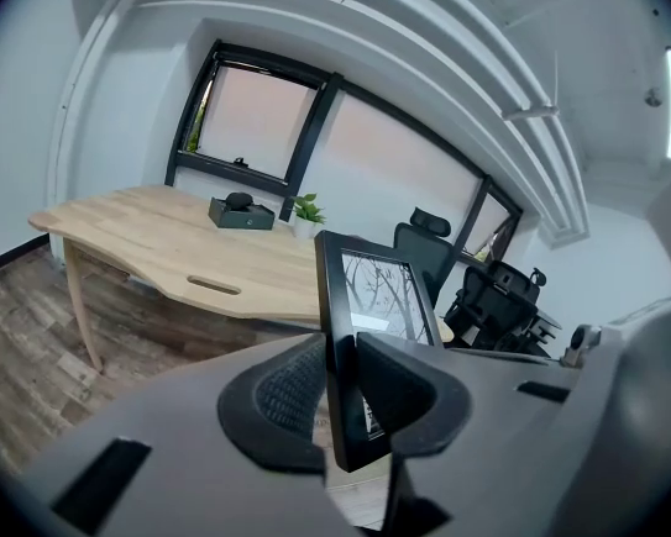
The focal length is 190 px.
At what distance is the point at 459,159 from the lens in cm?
133.1

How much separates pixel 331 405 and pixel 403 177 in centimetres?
160.7

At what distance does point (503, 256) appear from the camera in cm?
194.6

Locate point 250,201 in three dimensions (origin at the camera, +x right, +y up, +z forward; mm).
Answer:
(-362, 275, 716)

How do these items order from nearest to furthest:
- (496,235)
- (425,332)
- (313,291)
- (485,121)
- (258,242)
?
(425,332) < (313,291) < (258,242) < (485,121) < (496,235)

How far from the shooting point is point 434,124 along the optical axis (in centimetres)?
106.3

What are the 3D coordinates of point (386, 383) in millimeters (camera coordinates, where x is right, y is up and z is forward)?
(26, -61, 89)

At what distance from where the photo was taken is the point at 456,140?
112.7 cm

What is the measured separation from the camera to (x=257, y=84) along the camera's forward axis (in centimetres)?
88.9

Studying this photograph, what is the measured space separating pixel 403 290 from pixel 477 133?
1631 mm

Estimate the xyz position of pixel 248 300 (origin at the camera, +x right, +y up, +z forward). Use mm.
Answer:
(-179, -69, 370)

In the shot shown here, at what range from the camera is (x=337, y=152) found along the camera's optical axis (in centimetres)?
119.2

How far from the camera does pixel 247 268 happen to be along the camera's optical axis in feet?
1.550

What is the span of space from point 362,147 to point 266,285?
126.8 cm

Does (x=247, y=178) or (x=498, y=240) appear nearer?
(x=247, y=178)

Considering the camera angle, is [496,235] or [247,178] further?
[496,235]

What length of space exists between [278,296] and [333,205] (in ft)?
3.587

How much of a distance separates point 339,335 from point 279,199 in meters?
1.329

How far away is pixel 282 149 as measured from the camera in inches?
45.91

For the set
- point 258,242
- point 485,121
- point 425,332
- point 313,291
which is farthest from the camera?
point 485,121

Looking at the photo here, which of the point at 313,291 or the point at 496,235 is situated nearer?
the point at 313,291

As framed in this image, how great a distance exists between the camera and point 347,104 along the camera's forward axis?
103.9cm

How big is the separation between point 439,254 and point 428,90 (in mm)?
1158
